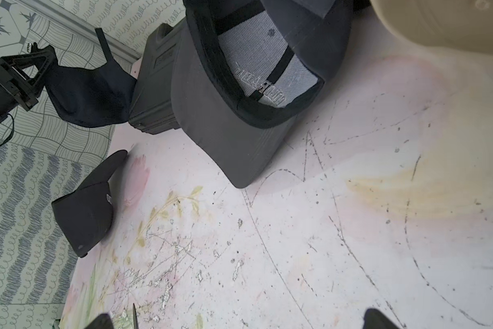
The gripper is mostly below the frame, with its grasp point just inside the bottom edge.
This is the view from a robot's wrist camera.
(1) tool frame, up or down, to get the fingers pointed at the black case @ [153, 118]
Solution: down
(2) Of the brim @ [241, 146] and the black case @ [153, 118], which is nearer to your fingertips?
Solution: the brim
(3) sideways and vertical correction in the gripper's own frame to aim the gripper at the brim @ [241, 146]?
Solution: right: 0.7 cm and down: 2.8 cm
